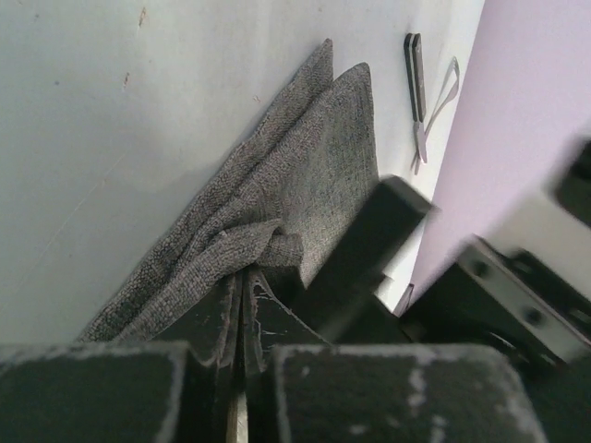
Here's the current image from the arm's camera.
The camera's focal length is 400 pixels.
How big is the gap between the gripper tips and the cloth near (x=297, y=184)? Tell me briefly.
From the fingertips, the distance to the cloth near (x=297, y=184) comes to 0.045 meters.
